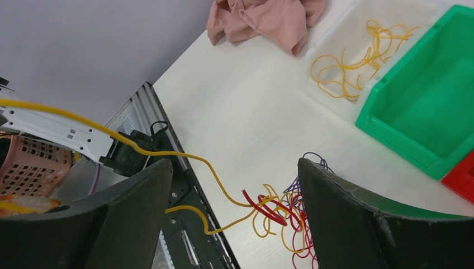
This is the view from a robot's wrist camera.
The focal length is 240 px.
[request] How far is it from the fingertips to the translucent white bin at (413, 13)? A rough figure will do.
[reply] 14 inches
